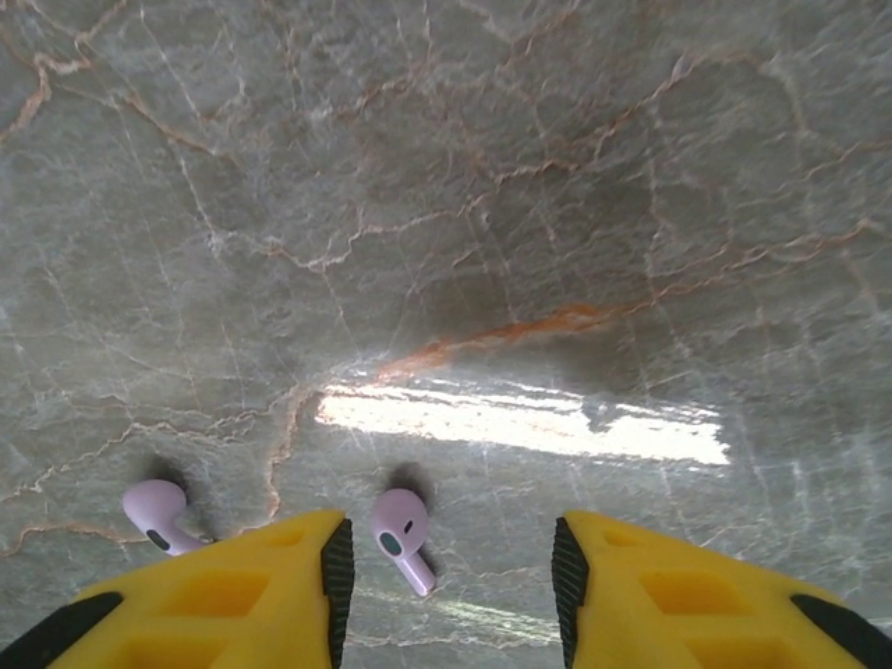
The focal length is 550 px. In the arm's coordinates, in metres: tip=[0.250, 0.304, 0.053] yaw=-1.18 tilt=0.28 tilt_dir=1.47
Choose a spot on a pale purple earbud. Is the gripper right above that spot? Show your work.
Pale purple earbud: at (397, 512)
Where the gripper would land: (492, 431)
Offset right in the picture ≈ -0.020 m
Offset up in the picture ≈ -0.018 m
Picture right, in the arm's axes = (cos(yaw), sin(yaw)) = (cos(-1.18), sin(-1.18)) = (0.381, -0.925)
Picture up, in the arm's axes = (-sin(yaw), cos(yaw)) = (0.925, 0.381)
Move = offset right * picture right + offset up * picture up = -0.020 * (0.381, -0.925) + (-0.018) * (0.925, 0.381) = (-0.024, 0.012) m
New position = tip + move = (0.250, 0.304) + (-0.024, 0.012) = (0.226, 0.316) m
Distance to move = sqrt((-0.024)^2 + 0.012^2) = 0.027 m
Lined up (within 0.02 m)? 0.027 >= 0.02, so no
